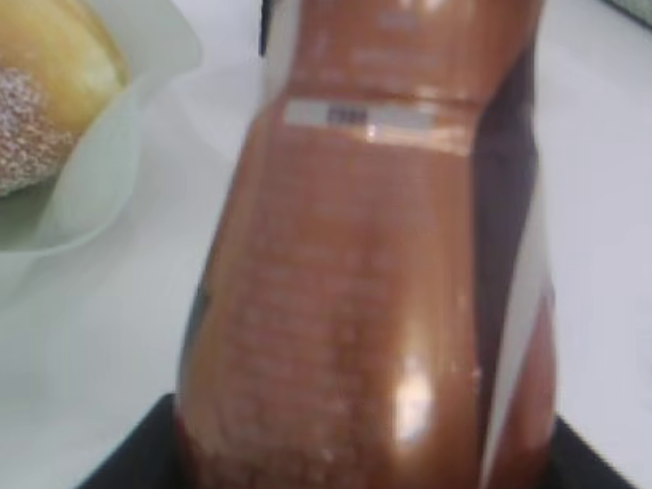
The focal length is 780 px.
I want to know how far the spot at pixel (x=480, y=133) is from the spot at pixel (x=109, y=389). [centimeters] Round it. Just about 14 centimeters.
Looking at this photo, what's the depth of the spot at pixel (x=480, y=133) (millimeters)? It's 86 millimeters away.
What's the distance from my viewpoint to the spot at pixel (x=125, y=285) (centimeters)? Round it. 22 centimeters, roughly.
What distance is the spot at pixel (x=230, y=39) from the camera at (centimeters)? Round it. The depth is 32 centimeters.
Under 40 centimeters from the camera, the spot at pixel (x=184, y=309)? Yes
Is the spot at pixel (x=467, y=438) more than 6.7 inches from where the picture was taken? No
